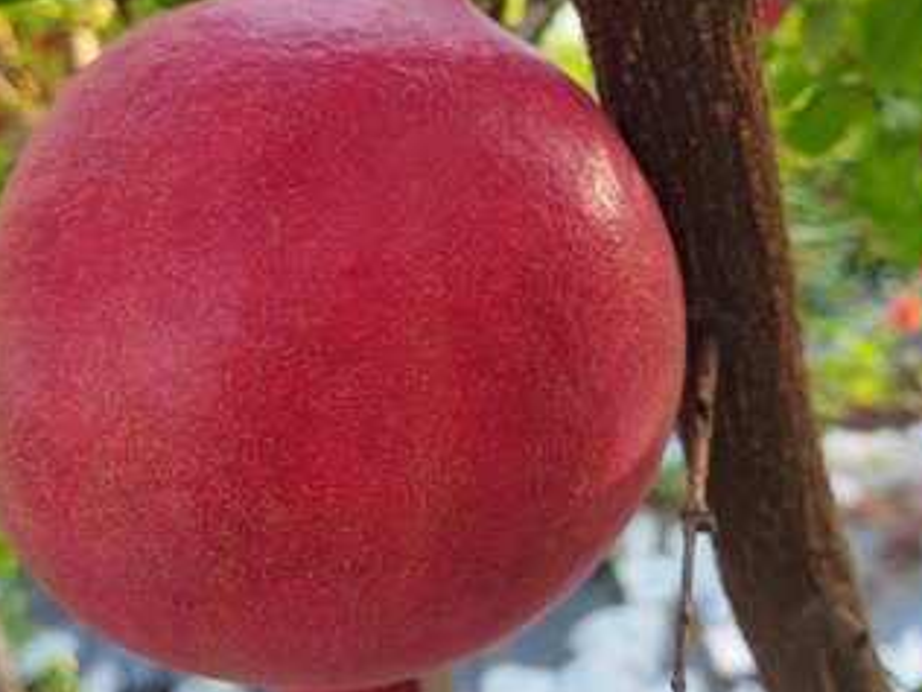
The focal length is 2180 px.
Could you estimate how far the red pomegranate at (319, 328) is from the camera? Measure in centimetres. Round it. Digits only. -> 26
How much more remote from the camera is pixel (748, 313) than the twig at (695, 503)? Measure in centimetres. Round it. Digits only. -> 5
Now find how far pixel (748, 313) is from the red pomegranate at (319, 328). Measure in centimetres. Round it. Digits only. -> 9
